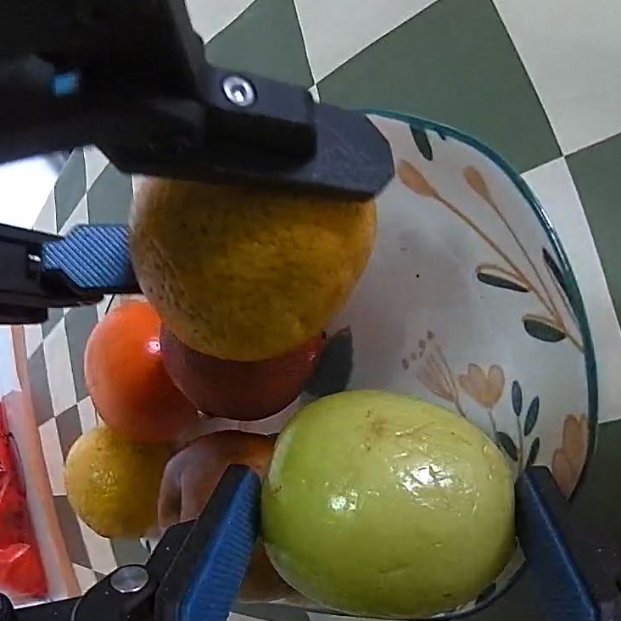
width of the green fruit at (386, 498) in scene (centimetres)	5.3
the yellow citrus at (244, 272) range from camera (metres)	0.103
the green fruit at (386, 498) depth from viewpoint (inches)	3.8
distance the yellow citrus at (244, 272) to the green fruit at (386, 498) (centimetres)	5.3
